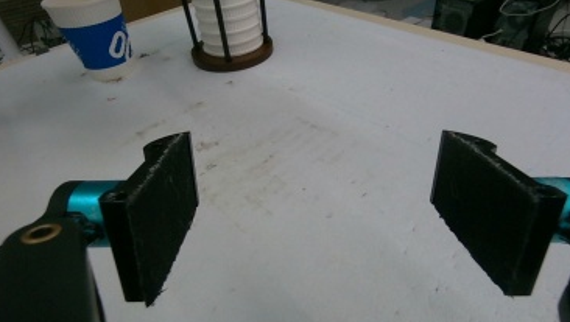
**Question:** which is nearer, the spot at x=516, y=283 or the spot at x=433, y=58
Answer in a sentence.
**Answer:** Between the spot at x=516, y=283 and the spot at x=433, y=58, the lens is nearest to the spot at x=516, y=283.

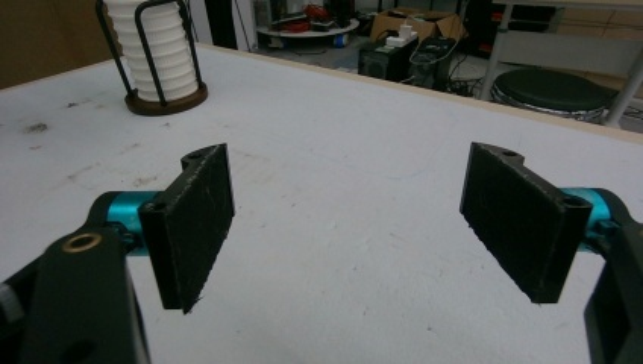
**Question:** which is nearer, the spot at x=495, y=269 or the spot at x=543, y=254
Answer in a sentence.
**Answer:** Between the spot at x=495, y=269 and the spot at x=543, y=254, the lens is nearest to the spot at x=543, y=254.

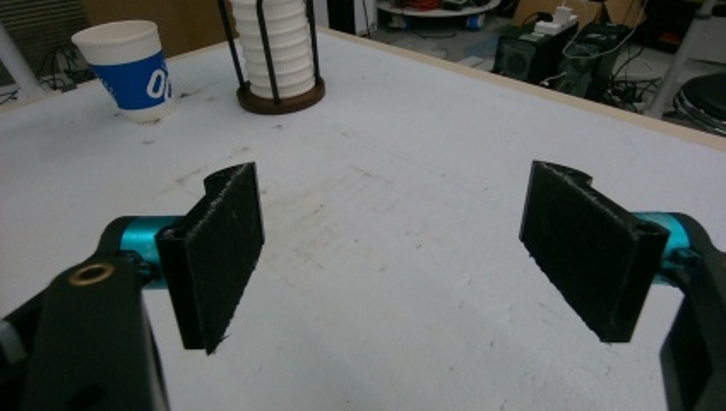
**Question:** which is nearer, the spot at x=483, y=377 or the spot at x=218, y=100
Answer in a sentence.
**Answer:** Between the spot at x=483, y=377 and the spot at x=218, y=100, the lens is nearest to the spot at x=483, y=377.

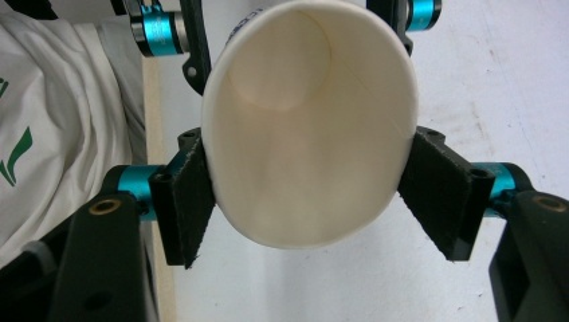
**Question:** which is nearer, the spot at x=297, y=157 or the spot at x=195, y=207
Answer in a sentence.
**Answer:** Between the spot at x=297, y=157 and the spot at x=195, y=207, the lens is nearest to the spot at x=195, y=207.

